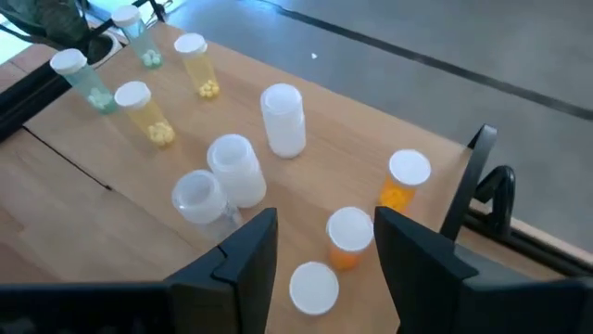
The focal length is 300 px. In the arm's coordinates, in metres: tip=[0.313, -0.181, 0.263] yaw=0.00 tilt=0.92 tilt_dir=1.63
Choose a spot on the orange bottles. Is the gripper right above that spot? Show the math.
Orange bottles: at (347, 236)
Where the gripper would land: (331, 275)
Error right in the image ≈ 0.010 m
Error up in the image ≈ 0.016 m
Image right, in the arm's axes = (cos(yaw), sin(yaw)) = (cos(0.00), sin(0.00)) = (1.000, 0.000)
Image up, in the arm's axes = (-sin(yaw), cos(yaw)) = (0.000, 1.000)
Move = error right · image right + error up · image up = 0.010 · (1.000, 0.000) + 0.016 · (0.000, 1.000) = (0.010, 0.016) m
New position = tip + move = (0.313, -0.181) + (0.010, 0.016) = (0.323, -0.165) m
Distance to move = √(0.010² + 0.016²) = 0.019 m
Lined up (within 0.02 m)? 0.019 < 0.02, so yes
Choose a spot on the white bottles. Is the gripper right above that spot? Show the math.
White bottles: at (235, 167)
Where the gripper would land: (331, 275)
Error right in the image ≈ -0.061 m
Error up in the image ≈ 0.065 m
Image right, in the arm's axes = (cos(yaw), sin(yaw)) = (cos(0.00), sin(0.00)) = (1.000, 0.000)
Image up, in the arm's axes = (-sin(yaw), cos(yaw)) = (0.000, 1.000)
Move = error right · image right + error up · image up = -0.061 · (1.000, 0.000) + 0.065 · (0.000, 1.000) = (-0.061, 0.065) m
New position = tip + move = (0.313, -0.181) + (-0.061, 0.065) = (0.252, -0.116) m
Distance to move = √((-0.061)² + 0.065²) = 0.089 m
Lined up (within 0.02 m)? 0.089 ≥ 0.02, so no
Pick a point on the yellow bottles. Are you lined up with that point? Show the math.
Yellow bottles: at (147, 110)
Where the gripper would land: (331, 275)
Error right in the image ≈ -0.144 m
Error up in the image ≈ 0.128 m
Image right, in the arm's axes = (cos(yaw), sin(yaw)) = (cos(0.00), sin(0.00)) = (1.000, 0.000)
Image up, in the arm's axes = (-sin(yaw), cos(yaw)) = (0.000, 1.000)
Move = error right · image right + error up · image up = -0.144 · (1.000, 0.000) + 0.128 · (0.000, 1.000) = (-0.144, 0.128) m
New position = tip + move = (0.313, -0.181) + (-0.144, 0.128) = (0.169, -0.053) m
Distance to move = √((-0.144)² + 0.128²) = 0.193 m
Lined up (within 0.02 m)? 0.193 ≥ 0.02, so no
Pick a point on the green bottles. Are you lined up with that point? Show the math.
Green bottles: at (79, 79)
Where the gripper would land: (331, 275)
Error right in the image ≈ -0.222 m
Error up in the image ≈ 0.171 m
Image right, in the arm's axes = (cos(yaw), sin(yaw)) = (cos(0.00), sin(0.00)) = (1.000, 0.000)
Image up, in the arm's axes = (-sin(yaw), cos(yaw)) = (0.000, 1.000)
Move = error right · image right + error up · image up = -0.222 · (1.000, 0.000) + 0.171 · (0.000, 1.000) = (-0.222, 0.171) m
New position = tip + move = (0.313, -0.181) + (-0.222, 0.171) = (0.091, -0.010) m
Distance to move = √((-0.222)² + 0.171²) = 0.280 m
Lined up (within 0.02 m)? 0.280 ≥ 0.02, so no
